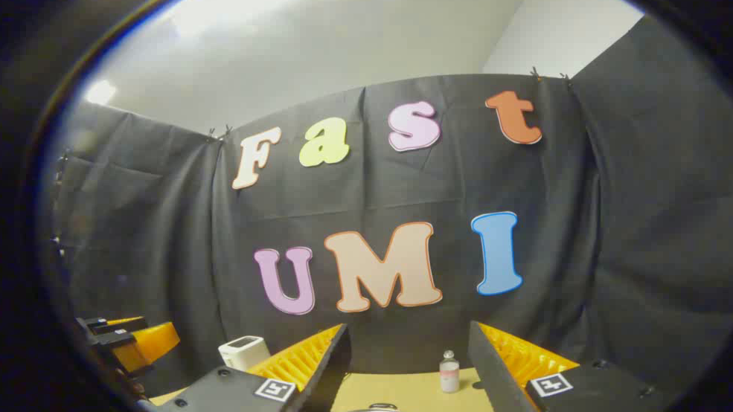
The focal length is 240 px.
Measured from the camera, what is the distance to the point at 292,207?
902 millimetres

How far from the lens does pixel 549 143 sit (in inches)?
29.94

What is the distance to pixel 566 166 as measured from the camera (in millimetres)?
713

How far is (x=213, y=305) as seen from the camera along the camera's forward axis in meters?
0.849

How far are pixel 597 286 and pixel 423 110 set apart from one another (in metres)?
1.126

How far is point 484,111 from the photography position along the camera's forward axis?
2.823 ft

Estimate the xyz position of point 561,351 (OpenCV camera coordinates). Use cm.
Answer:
(77.1, 67.0, 54.6)

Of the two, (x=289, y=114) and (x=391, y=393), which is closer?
(x=391, y=393)

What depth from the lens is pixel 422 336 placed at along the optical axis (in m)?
0.709

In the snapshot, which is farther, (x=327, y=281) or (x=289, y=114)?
(x=289, y=114)

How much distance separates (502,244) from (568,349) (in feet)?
2.128

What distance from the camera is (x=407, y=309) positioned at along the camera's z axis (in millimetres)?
742

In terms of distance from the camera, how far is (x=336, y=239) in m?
0.837

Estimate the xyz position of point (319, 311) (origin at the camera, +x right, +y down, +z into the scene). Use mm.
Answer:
(-187, 430, 790)

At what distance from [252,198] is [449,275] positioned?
0.877m

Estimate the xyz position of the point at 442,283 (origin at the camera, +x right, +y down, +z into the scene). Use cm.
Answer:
(25.2, 29.9, 73.7)

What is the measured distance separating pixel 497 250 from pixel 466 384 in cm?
55.9

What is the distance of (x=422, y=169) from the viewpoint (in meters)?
0.847

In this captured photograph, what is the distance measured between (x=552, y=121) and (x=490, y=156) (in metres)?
0.425

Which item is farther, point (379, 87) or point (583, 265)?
point (379, 87)

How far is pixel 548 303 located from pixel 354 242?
78.0 centimetres
